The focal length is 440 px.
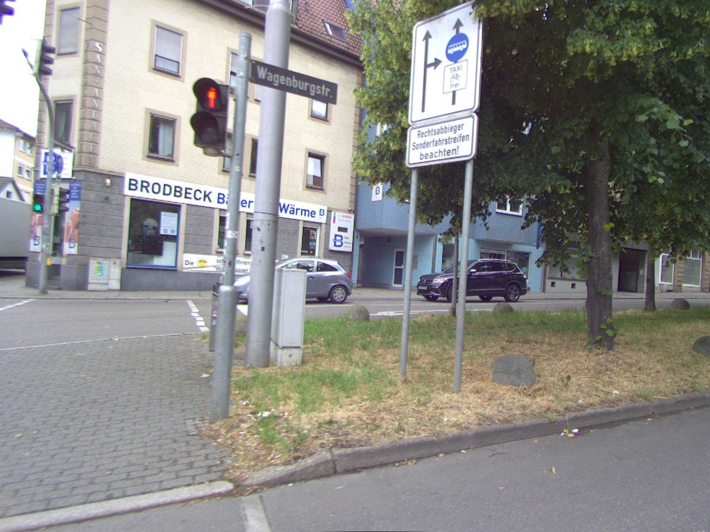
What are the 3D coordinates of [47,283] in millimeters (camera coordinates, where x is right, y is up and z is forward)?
(-10958, -602, 16222)

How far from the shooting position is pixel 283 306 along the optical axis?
5850mm

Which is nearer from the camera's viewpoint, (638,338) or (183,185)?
(638,338)

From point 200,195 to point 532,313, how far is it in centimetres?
1371

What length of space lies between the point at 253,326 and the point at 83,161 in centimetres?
1372

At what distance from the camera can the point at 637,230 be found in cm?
701

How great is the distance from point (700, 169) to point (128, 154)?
681 inches

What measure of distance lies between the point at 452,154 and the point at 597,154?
2.26 m

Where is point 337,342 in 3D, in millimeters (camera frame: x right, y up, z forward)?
(-263, -1148, 6881)

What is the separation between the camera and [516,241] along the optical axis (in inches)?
922

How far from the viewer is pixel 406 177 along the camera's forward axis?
6.02 metres

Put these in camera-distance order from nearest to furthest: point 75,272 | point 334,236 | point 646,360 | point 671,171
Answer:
point 646,360 < point 671,171 < point 75,272 < point 334,236

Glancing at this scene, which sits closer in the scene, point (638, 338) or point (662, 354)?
point (662, 354)

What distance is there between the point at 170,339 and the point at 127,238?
450 inches

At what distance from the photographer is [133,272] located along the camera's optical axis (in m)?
16.8

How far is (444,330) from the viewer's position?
283 inches

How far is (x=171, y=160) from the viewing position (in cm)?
1747

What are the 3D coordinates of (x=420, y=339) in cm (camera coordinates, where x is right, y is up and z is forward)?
(103, -110, 679)

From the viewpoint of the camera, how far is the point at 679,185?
20.8 ft

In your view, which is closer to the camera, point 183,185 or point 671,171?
point 671,171

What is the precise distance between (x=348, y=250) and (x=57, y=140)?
12262 millimetres

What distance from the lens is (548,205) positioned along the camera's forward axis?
7.12 metres

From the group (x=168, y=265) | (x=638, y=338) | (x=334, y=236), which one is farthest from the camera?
(x=334, y=236)
